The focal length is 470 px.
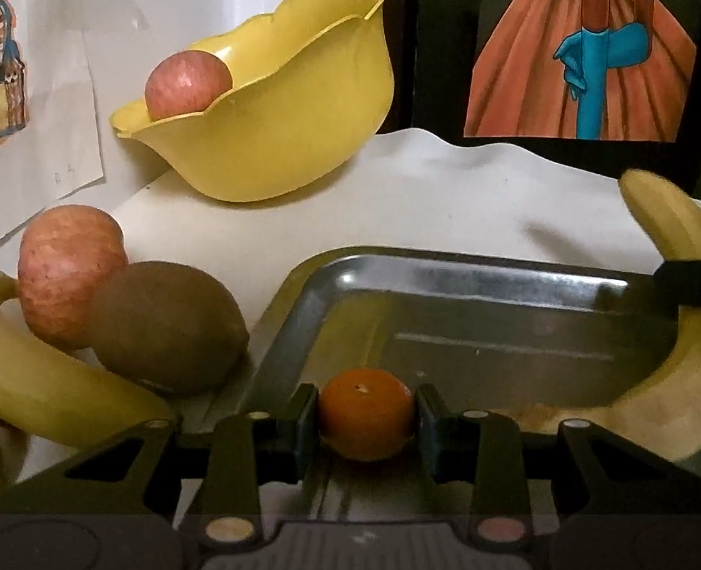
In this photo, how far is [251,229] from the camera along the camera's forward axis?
28.7 centimetres

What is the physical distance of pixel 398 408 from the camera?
0.13 meters

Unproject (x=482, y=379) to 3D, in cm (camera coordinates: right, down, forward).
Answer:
(5.4, 3.9, 18.3)

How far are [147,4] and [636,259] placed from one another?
412 mm

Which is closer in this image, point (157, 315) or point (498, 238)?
point (157, 315)

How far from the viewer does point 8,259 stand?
0.23 m

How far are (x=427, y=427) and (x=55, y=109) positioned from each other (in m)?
0.29

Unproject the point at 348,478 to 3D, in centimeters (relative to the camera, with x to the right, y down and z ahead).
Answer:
(-0.1, 6.5, 14.7)

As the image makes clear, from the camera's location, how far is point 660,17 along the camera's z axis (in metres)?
0.64

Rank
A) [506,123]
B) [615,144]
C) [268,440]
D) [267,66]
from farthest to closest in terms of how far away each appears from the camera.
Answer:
[615,144]
[506,123]
[267,66]
[268,440]

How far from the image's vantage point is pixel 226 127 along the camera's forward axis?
0.758 feet

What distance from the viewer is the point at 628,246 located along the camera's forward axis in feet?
0.92

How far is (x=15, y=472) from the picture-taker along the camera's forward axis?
13.6 centimetres

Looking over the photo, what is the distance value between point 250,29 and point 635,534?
0.42m

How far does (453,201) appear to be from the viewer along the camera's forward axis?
32.3cm

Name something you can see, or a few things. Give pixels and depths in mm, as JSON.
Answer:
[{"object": "metal tray", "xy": [425, 281], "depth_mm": 226}, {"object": "orange skirt", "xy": [535, 74], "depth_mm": 669}]

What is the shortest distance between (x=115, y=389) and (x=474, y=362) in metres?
0.14

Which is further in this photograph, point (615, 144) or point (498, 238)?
point (615, 144)
